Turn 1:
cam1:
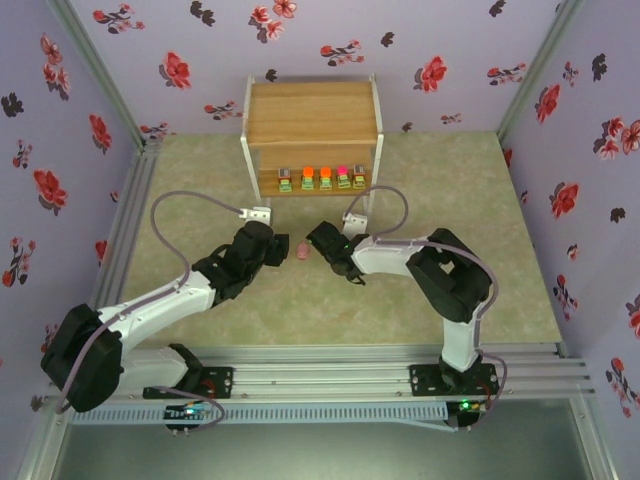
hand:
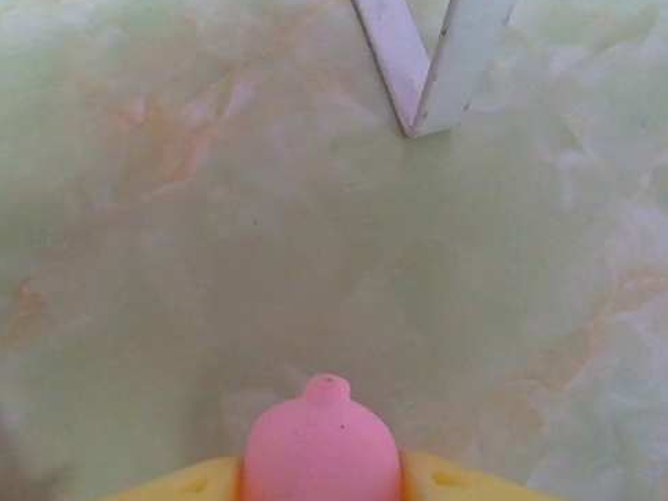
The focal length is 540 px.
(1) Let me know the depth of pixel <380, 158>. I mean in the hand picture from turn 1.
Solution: Approx. 12.8 centimetres
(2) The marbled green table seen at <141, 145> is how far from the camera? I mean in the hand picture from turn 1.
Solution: Approx. 12.7 centimetres
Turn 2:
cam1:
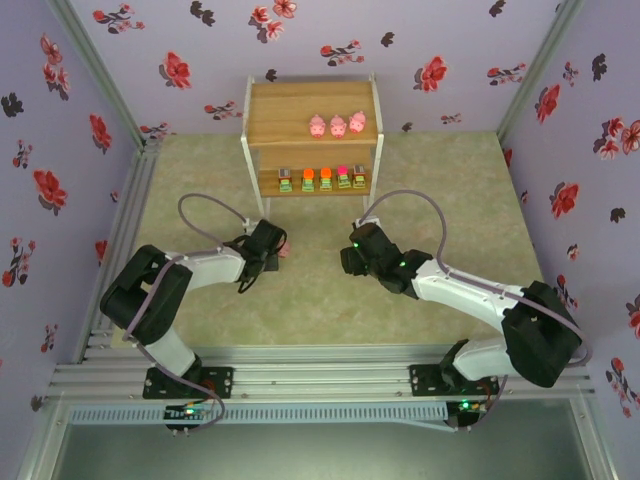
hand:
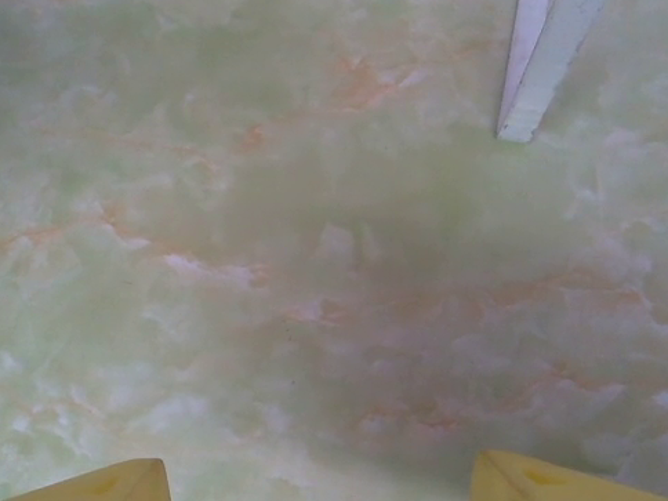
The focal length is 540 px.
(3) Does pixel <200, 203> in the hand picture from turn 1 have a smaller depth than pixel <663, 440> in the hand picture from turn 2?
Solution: Yes
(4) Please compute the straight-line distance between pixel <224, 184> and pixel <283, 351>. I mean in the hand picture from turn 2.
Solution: Approx. 7.1 centimetres
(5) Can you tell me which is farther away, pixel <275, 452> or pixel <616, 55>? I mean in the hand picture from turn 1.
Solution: Pixel <616, 55>
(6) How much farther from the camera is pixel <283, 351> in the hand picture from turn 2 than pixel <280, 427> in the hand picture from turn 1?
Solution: 10.4 centimetres
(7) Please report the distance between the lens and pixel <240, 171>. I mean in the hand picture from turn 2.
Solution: Approx. 21.4 centimetres
